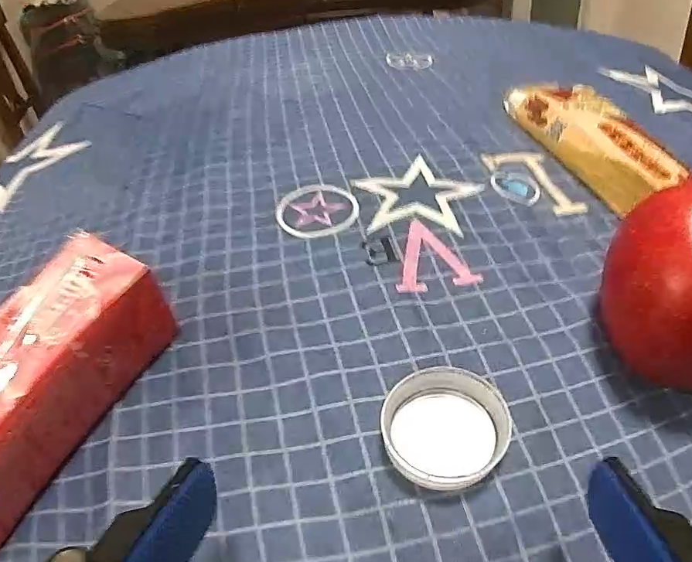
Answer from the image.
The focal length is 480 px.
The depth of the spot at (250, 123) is 31.7 cm.
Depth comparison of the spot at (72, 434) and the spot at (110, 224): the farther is the spot at (110, 224).
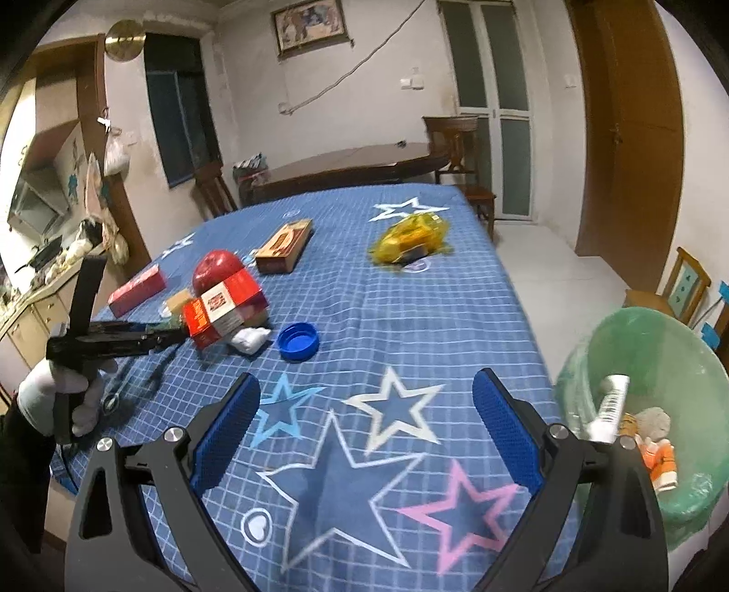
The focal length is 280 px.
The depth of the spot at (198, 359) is 24.9 cm.
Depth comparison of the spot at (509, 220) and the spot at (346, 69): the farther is the spot at (509, 220).
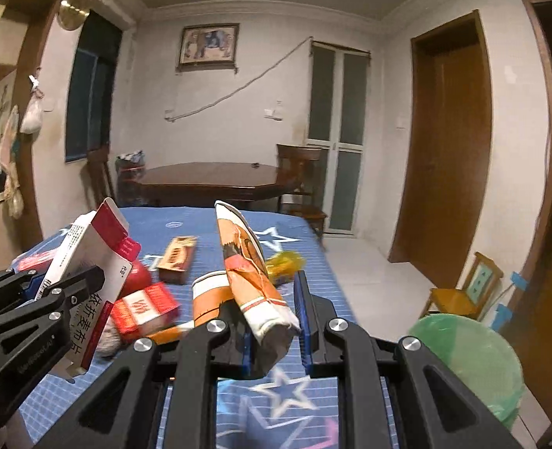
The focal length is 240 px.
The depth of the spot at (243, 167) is 183.2 cm.
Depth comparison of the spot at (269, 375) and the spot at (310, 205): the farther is the spot at (310, 205).
